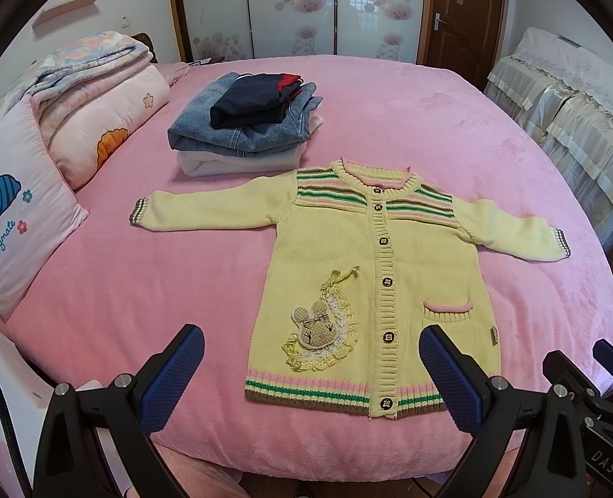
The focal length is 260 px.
(1) Tell me the distance from the camera to pixel column 322, row 416. Measure in inches. Round it. Tell me briefly.
Solution: The depth of pixel column 322, row 416 is 9 in.
(2) Tell me the distance from the camera to pixel column 325, row 265. Measure in inches. Round it. Use a full sentence.
Solution: The distance from the camera to pixel column 325, row 265 is 13 in.
(3) Pick the farther one: pixel column 237, row 386 or pixel column 335, row 298. Use a full sentence.
Solution: Between pixel column 237, row 386 and pixel column 335, row 298, the one lying at greater depth is pixel column 335, row 298.
(4) What depth does the camera see pixel column 387, row 466 at (inches)? Round it. Use a full sentence.
Solution: The distance from the camera to pixel column 387, row 466 comes out to 7 in.
